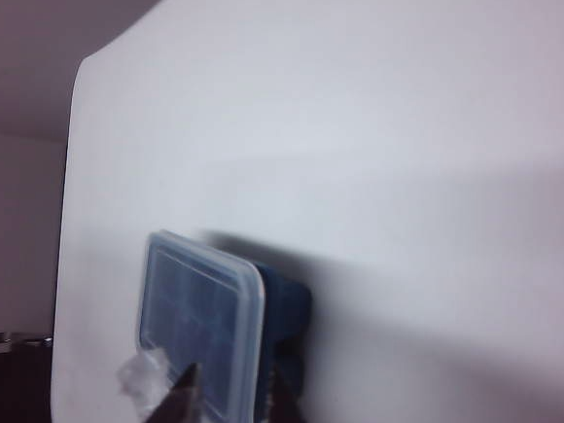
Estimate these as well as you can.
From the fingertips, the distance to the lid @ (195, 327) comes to 11.4 centimetres.
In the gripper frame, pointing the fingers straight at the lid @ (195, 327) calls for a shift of 2.9 centimetres to the left and 7.6 centimetres down.
